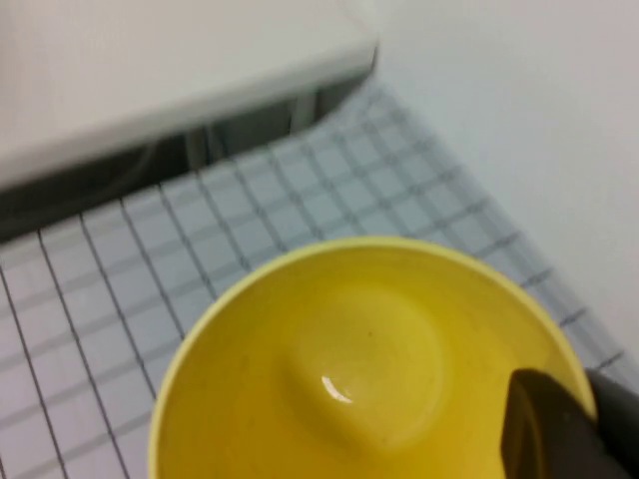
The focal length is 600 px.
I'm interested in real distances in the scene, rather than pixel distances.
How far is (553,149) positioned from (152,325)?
1.195ft

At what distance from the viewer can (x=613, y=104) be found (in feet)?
1.400

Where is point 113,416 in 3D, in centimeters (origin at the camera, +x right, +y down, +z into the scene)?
(-15.3, 13.2, 46.8)

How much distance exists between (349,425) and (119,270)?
41.3 centimetres

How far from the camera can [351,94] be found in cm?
72.2

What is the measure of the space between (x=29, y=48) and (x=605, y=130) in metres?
0.559

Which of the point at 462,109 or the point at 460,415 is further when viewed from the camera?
the point at 462,109

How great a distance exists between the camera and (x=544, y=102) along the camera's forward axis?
0.485 metres

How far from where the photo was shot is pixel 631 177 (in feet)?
1.451

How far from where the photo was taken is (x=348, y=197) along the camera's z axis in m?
0.603

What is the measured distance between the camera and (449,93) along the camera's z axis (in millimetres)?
590

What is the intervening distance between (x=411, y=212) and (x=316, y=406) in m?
0.451

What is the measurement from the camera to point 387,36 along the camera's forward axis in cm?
64.4

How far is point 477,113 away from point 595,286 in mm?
187

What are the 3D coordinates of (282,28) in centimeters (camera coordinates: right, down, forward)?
(-3.3, -24.2, 67.4)

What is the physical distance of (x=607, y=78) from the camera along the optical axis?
0.421m

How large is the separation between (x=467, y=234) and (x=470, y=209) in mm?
31

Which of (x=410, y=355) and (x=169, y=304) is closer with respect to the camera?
(x=410, y=355)

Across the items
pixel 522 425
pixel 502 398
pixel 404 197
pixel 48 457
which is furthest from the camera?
pixel 404 197

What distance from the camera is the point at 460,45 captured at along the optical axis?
21.49 inches

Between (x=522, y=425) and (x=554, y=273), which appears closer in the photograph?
(x=522, y=425)

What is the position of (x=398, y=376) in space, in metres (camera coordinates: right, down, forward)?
(0.023, 0.035, 0.162)

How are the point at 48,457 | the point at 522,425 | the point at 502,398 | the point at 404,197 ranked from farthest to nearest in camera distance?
the point at 404,197, the point at 48,457, the point at 502,398, the point at 522,425
